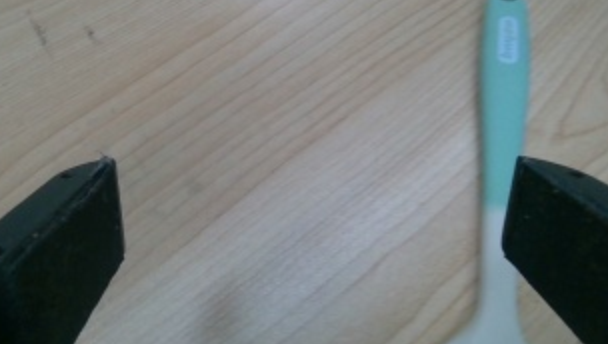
<question>How far off is the surface at 591,297 from whoever took this picture in mm? Reply in plain English.</question>
<answer>Relative to the camera, the surface at 591,297 sits at a depth of 78 mm.</answer>
<question>camera to the surface at 323,279 distance pls
(Unit: mm) Reply in plain English.</question>
<answer>The camera depth at the surface at 323,279 is 140 mm.</answer>
<question>Is the separation between the surface at 385,123 and the camera under 260 mm? True or false?</question>
<answer>True.</answer>
